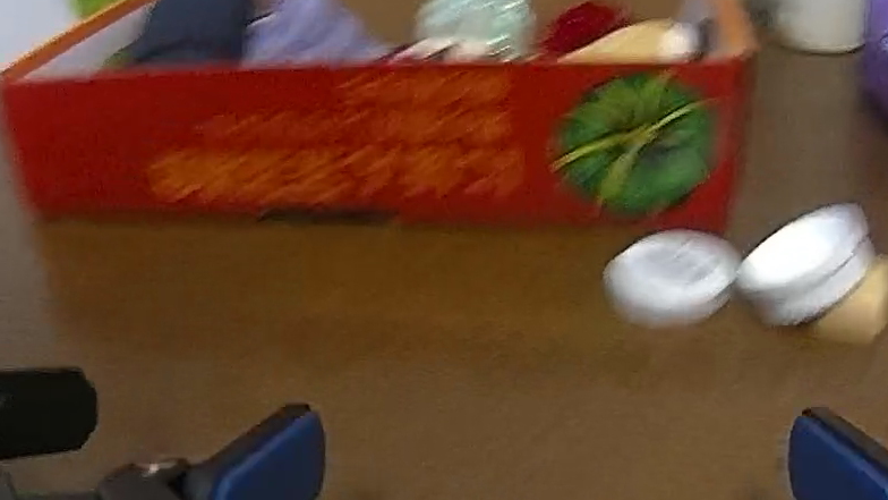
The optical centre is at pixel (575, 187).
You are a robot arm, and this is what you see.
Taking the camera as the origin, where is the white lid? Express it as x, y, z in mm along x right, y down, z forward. [35, 20, 279]
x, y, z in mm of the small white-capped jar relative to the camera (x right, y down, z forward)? [77, 17, 255]
